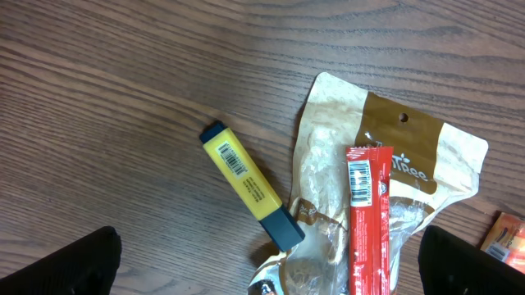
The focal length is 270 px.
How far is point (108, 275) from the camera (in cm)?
8.6
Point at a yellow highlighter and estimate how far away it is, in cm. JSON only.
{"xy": [223, 147], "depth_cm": 20.7}
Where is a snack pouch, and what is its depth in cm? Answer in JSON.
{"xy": [350, 118], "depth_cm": 20.5}
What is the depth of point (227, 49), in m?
0.21
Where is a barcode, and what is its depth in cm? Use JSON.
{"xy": [359, 174], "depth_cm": 18.8}
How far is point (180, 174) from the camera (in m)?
0.23
